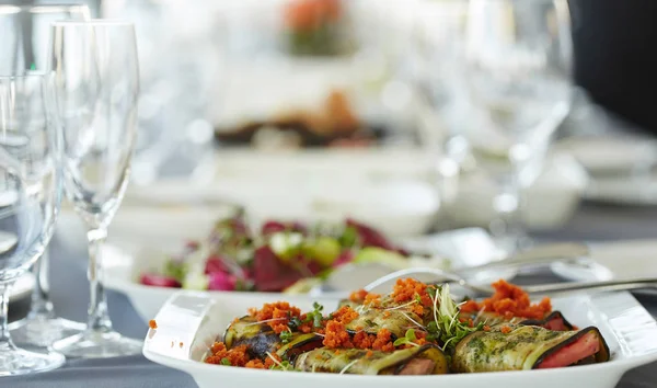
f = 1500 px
the green herb garnish at x=448, y=320 depth (inches): 32
range to point x=441, y=56 (inches): 59
estimated 3D distance, the white plate at x=156, y=255 to the cutlery handle at x=537, y=257 (inches): 12
distance camera to the cutlery handle at x=537, y=257 (inches): 41
the mixed green salad at x=273, y=255 camera distance (inches): 43
